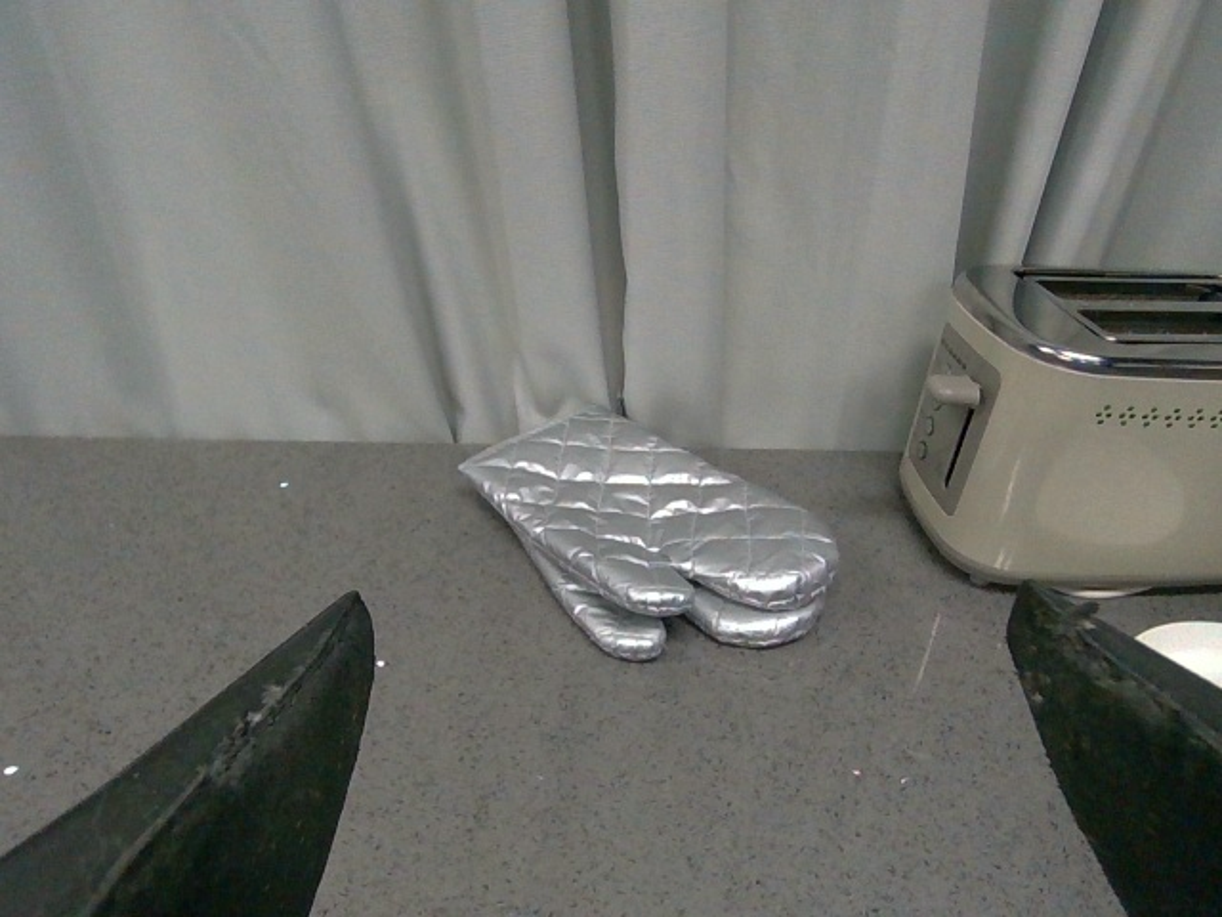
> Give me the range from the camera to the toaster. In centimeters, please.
46.4
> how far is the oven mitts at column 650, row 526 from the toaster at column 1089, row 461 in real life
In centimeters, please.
28.1
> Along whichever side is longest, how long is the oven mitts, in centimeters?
28.2
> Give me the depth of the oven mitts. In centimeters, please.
54.5
